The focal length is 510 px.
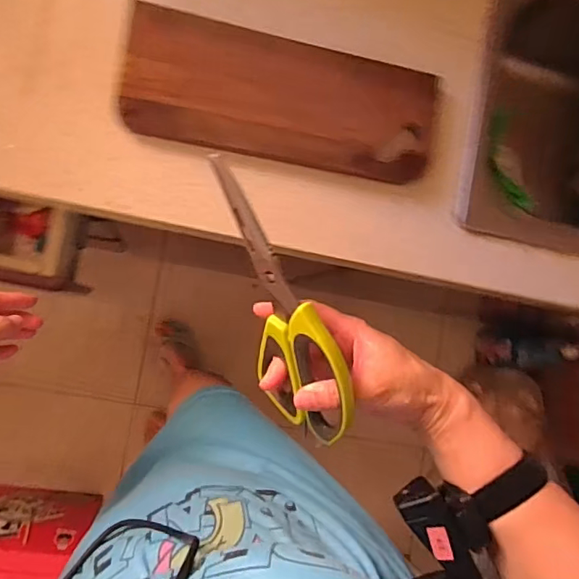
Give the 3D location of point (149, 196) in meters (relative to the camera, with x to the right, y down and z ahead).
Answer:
(-0.148, -0.098, 0.517)

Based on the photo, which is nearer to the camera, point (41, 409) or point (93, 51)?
point (93, 51)

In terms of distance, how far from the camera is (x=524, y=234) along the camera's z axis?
2.019ft

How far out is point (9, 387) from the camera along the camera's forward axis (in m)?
1.172

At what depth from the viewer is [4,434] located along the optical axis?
1.164 m

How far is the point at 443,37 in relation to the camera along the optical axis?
593mm

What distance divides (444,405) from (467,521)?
77 millimetres

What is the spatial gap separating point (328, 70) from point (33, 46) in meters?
0.309

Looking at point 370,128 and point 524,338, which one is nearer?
point 370,128

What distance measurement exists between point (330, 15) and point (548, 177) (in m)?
0.432

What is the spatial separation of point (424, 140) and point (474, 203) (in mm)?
93

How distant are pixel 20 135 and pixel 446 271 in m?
0.490

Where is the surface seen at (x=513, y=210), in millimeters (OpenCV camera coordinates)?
(258, -93, 626)

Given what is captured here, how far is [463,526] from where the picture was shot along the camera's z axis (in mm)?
357

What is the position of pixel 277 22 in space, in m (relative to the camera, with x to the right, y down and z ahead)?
(-0.016, -0.298, 0.566)

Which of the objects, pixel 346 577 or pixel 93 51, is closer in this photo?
pixel 346 577

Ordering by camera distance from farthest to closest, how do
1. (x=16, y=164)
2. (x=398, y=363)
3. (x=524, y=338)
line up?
1. (x=524, y=338)
2. (x=16, y=164)
3. (x=398, y=363)

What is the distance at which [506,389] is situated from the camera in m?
1.314

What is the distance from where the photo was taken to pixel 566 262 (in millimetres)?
636

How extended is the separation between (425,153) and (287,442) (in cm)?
37.3

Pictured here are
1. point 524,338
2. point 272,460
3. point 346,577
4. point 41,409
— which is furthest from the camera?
point 524,338

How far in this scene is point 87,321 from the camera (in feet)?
3.953

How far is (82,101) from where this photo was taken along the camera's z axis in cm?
50.9
